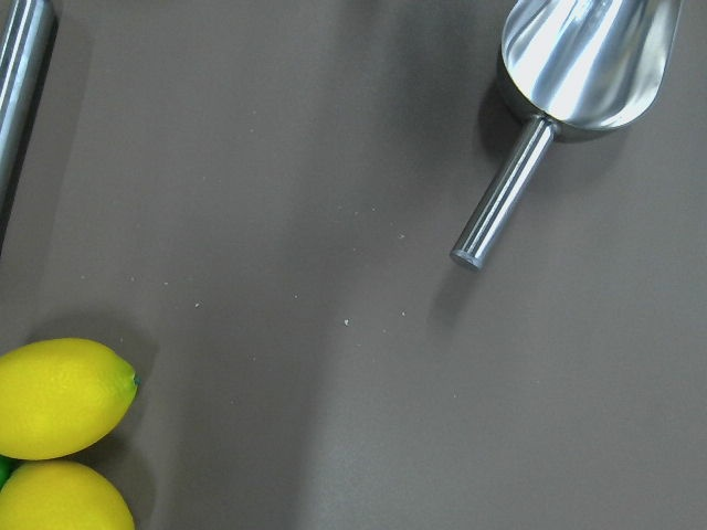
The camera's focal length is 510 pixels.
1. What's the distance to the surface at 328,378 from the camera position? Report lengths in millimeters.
329 mm.
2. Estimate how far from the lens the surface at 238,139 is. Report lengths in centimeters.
33.7 cm.
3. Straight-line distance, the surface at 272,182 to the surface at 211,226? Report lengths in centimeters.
4.9 cm.
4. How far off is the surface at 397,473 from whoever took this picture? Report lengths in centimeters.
32.6 cm.
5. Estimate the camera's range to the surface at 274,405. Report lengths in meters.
0.329 m.
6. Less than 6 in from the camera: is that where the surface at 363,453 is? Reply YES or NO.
NO.
